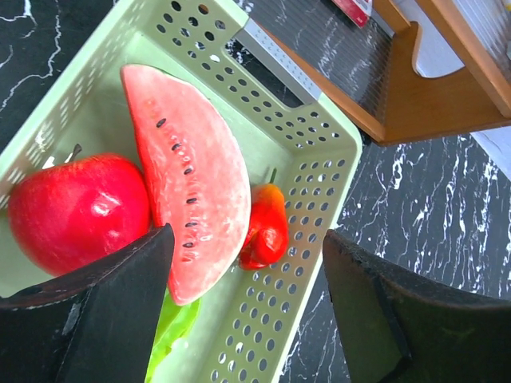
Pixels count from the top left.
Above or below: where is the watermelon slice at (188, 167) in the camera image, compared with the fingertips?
above
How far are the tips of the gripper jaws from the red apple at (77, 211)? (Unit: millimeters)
89 mm
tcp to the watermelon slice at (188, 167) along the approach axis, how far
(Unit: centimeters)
6.1 cm
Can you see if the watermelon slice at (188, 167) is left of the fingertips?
yes
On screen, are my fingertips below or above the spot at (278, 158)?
below
